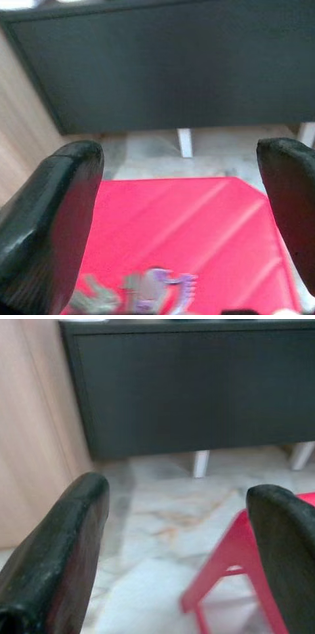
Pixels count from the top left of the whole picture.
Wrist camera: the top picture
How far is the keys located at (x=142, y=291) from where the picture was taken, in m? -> It's roughly 0.232 meters from the lens.
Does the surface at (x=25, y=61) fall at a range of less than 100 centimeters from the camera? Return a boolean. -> true
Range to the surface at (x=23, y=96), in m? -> 0.659 meters.
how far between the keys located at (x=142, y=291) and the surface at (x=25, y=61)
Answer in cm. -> Looks like 61.7 centimeters.
